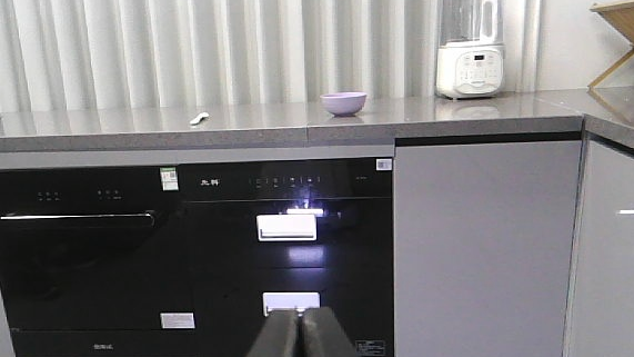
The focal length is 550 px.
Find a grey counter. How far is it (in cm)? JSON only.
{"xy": [459, 119], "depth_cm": 138.9}
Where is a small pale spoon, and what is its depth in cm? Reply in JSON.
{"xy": [199, 117], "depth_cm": 165.9}
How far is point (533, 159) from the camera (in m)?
1.395
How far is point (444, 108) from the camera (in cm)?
161.1
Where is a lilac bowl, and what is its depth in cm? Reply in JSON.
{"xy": [342, 103], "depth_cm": 153.1}
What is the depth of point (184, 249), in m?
1.574
